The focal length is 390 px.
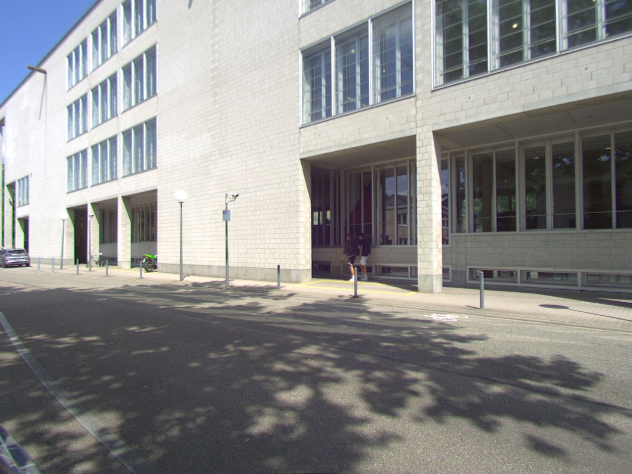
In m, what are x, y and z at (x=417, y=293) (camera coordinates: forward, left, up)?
(12.01, -3.07, -1.67)

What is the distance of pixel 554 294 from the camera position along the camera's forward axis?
11.4 metres

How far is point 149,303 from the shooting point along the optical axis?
1034 cm

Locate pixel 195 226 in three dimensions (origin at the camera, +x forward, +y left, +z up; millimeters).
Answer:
(19984, 6139, 519)

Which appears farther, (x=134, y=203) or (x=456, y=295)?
(x=134, y=203)

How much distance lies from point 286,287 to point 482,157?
9398 millimetres

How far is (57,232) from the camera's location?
34.4m

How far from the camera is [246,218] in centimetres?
1734

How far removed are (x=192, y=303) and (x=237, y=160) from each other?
8.83 metres

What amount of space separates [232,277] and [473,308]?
11.4m

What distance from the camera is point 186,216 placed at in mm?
20498

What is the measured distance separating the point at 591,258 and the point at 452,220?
13.7 ft

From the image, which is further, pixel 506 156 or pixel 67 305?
pixel 506 156

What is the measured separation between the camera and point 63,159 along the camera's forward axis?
33.6 m

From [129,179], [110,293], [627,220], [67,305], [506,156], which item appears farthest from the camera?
[129,179]

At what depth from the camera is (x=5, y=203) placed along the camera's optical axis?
47116 mm

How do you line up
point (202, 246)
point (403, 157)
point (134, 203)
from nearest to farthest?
point (403, 157) < point (202, 246) < point (134, 203)

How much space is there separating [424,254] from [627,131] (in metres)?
6.51

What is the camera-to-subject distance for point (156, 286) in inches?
633

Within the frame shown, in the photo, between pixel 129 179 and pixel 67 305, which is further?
pixel 129 179

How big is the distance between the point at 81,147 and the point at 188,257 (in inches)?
693

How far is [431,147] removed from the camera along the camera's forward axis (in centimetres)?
1176

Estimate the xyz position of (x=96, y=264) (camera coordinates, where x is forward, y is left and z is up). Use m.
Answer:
(29.20, 16.42, -2.03)
